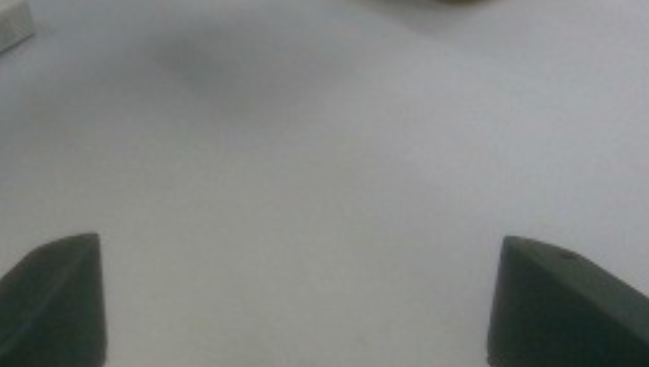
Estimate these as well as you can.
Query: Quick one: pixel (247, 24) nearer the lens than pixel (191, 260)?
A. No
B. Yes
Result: A.
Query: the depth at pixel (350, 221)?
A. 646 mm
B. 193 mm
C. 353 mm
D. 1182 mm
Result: B.
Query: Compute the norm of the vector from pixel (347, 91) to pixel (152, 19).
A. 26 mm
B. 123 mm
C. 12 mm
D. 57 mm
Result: B.
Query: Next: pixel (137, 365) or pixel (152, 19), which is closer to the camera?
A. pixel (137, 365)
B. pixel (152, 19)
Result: A.
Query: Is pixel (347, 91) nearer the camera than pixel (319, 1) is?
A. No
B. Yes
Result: B.
